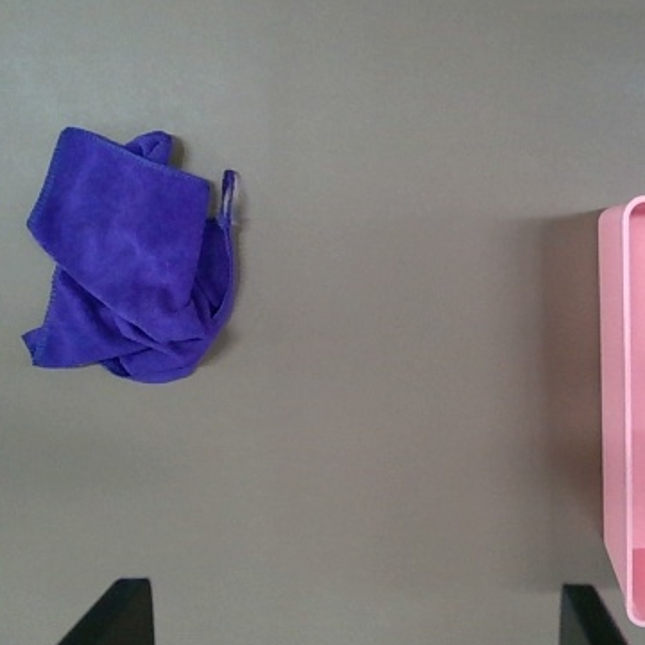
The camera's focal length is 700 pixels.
What planar move lines the claw up with the cloth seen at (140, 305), no forward motion?
Left 19.9 cm / up 4.6 cm
From the fingertips, how far forward (along the gripper axis) is the cloth?
About 39.6 cm
